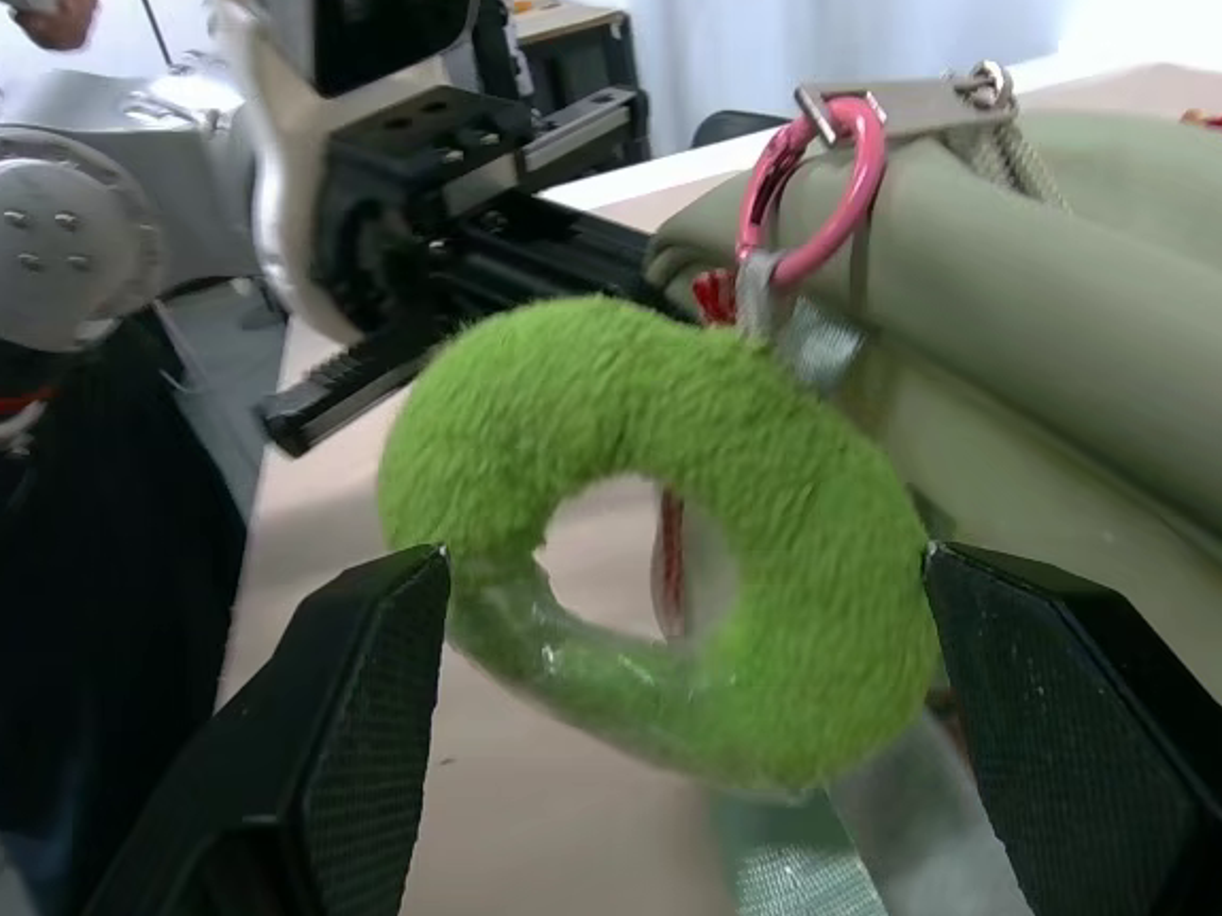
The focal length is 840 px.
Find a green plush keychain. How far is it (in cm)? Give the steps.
Pixel: (553, 398)
Endpoints: (407, 404), (934, 667)
Size in the image = √((934 - 407)² + (667 - 404)²) = 589 px
Actual size ≈ 7.6 cm
Depth = focal length · actual size / size in the image = 840 · 7.6 / 589 = 10.8 cm
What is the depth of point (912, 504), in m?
0.106
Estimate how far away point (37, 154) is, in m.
0.209
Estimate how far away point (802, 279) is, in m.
0.105
